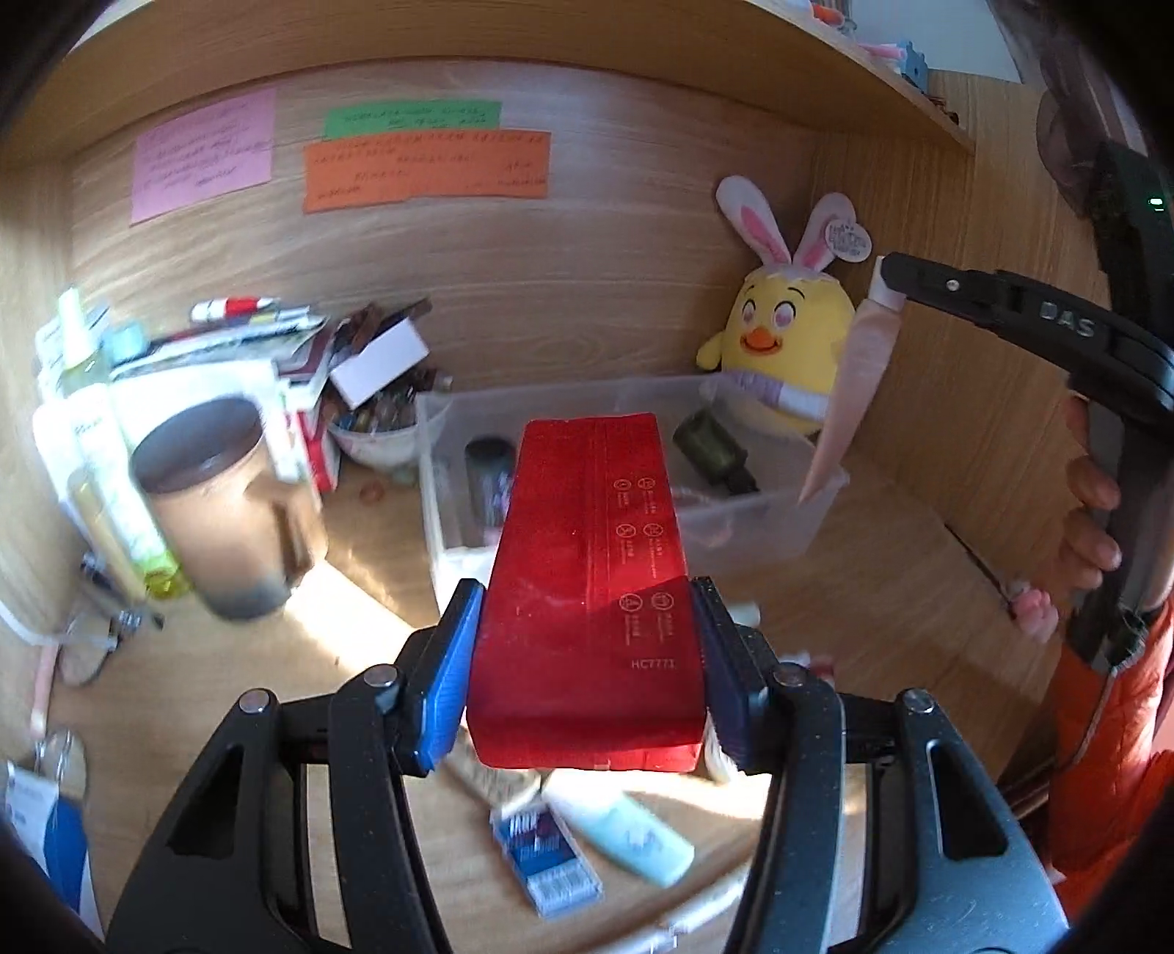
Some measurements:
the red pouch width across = 5 cm
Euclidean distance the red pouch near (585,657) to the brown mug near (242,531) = 20 cm
